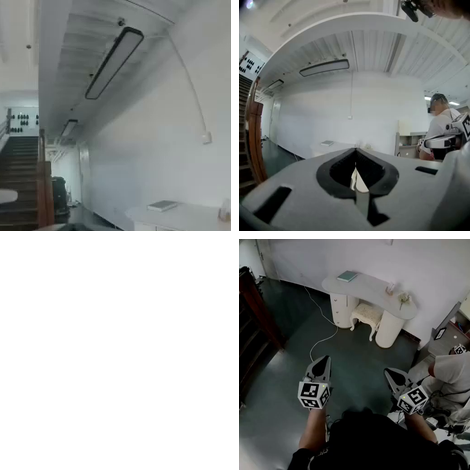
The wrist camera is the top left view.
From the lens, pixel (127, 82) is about 250.2 cm away.
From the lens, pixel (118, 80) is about 262.8 cm away.
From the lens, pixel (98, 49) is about 189.3 cm away.
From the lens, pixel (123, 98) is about 256.6 cm away.
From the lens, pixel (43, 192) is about 118.0 cm away.
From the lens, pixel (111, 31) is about 168.1 cm away.
